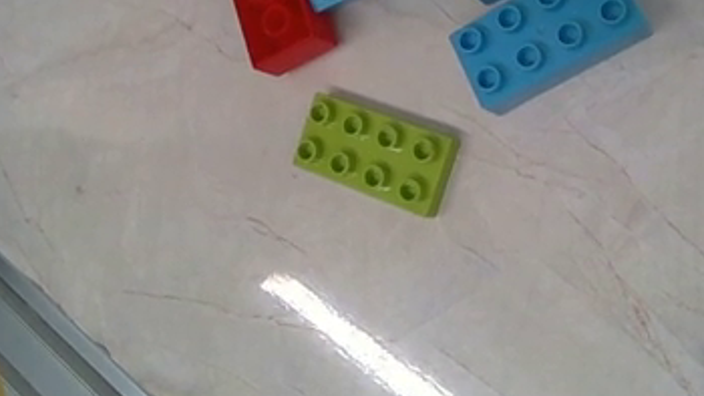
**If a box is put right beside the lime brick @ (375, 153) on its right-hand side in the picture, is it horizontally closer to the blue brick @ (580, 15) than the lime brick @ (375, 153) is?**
yes

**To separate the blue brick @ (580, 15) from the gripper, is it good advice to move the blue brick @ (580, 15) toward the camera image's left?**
no

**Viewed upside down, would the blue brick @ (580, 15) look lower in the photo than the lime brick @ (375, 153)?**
yes

